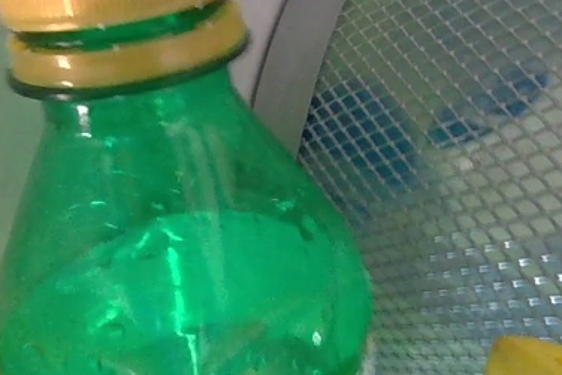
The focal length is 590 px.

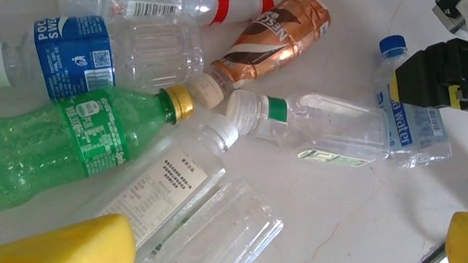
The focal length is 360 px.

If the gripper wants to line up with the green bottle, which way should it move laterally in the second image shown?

left

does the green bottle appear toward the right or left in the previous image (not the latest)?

left

